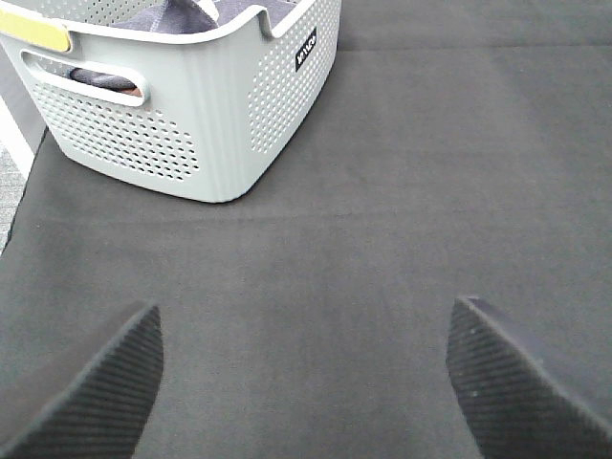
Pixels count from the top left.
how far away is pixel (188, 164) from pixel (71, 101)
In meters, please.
Around 0.114 m.

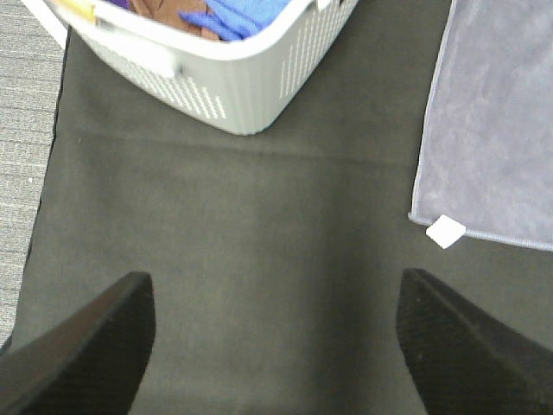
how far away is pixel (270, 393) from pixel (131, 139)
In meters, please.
Around 0.292 m.

